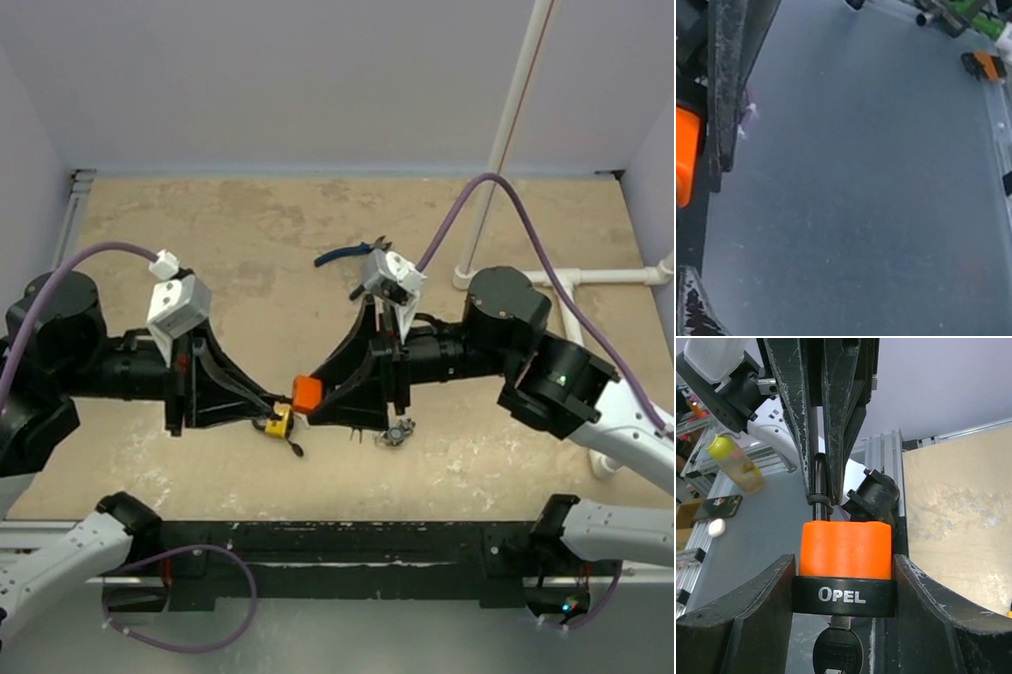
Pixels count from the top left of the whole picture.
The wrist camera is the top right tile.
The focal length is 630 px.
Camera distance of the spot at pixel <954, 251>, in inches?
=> ~30.0 in
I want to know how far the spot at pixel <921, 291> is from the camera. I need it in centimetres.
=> ~70.4 cm
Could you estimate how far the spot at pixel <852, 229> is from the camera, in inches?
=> ~27.3 in
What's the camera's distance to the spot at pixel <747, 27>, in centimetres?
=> ~15.8 cm
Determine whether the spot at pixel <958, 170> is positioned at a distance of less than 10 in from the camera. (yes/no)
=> No
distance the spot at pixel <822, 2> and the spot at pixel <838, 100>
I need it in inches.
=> ~6.5 in
